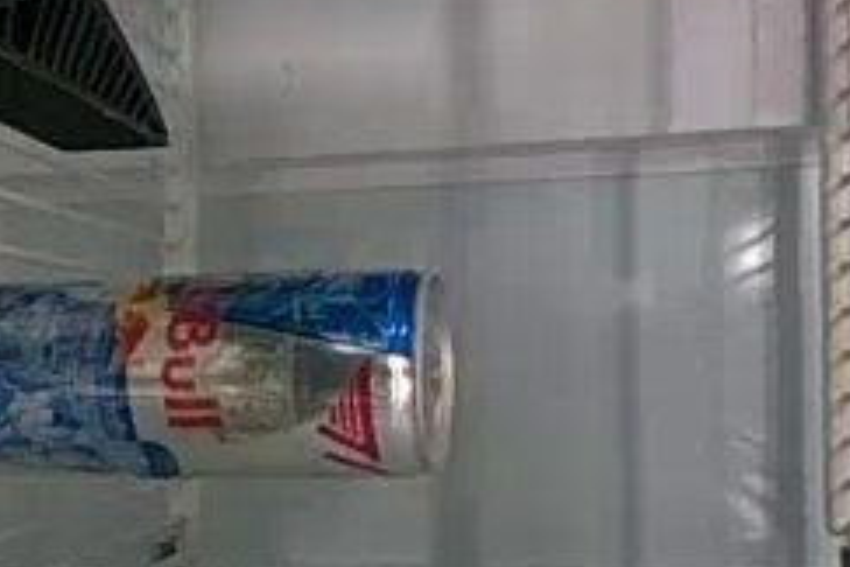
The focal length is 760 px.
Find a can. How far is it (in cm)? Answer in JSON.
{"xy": [187, 376], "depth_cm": 17.2}
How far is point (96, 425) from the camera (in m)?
0.18
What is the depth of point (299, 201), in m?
0.34
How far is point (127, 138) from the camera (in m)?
0.17
